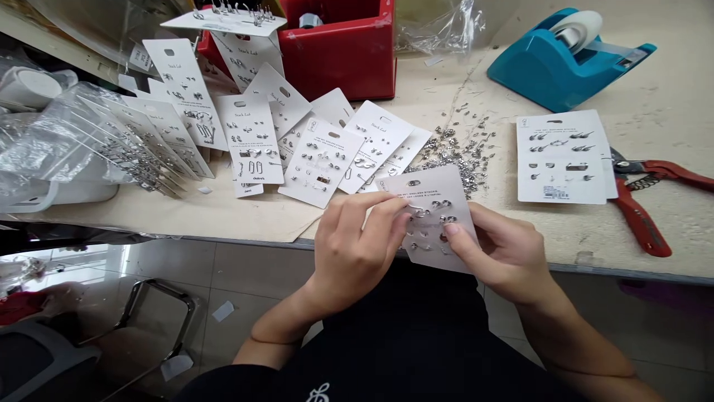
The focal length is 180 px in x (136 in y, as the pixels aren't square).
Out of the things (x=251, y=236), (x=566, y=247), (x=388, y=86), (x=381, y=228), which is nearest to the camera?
(x=381, y=228)

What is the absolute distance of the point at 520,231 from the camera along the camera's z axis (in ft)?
0.382

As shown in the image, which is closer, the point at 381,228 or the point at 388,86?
the point at 381,228

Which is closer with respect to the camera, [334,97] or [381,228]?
[381,228]

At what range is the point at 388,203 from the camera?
0.410ft

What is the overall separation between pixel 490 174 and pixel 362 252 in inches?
8.16

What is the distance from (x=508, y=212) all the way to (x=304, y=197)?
26.0 cm

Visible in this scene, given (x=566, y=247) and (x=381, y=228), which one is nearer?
(x=381, y=228)

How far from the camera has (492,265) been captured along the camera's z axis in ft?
0.399

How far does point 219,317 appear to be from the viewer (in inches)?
46.40

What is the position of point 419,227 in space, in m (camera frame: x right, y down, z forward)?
(0.055, 0.033, 0.169)

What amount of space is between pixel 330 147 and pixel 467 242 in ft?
0.632

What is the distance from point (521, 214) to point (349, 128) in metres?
0.247

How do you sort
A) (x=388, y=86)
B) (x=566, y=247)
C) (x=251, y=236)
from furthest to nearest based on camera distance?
(x=251, y=236), (x=388, y=86), (x=566, y=247)

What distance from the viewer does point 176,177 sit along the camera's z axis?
28.6 centimetres

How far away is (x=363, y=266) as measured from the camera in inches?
4.76

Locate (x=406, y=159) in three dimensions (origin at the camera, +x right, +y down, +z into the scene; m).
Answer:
(0.056, -0.070, 0.223)

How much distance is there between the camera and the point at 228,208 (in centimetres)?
27.8

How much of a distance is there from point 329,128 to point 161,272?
196.5 cm

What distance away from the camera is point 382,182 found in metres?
0.164

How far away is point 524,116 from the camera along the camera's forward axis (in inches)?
8.08

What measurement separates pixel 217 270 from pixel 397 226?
157.4cm

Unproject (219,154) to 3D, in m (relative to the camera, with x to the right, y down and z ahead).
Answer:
(-0.228, -0.098, 0.282)
